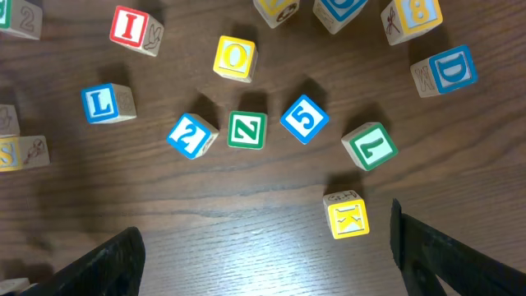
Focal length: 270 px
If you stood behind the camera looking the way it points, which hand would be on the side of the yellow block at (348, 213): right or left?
right
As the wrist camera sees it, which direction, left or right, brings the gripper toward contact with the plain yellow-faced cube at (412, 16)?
right
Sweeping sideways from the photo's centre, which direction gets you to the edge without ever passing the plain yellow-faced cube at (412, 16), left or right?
left
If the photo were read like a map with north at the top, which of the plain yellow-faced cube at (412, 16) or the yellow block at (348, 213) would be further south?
the yellow block
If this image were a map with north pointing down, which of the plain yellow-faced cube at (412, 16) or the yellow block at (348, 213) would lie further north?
the yellow block
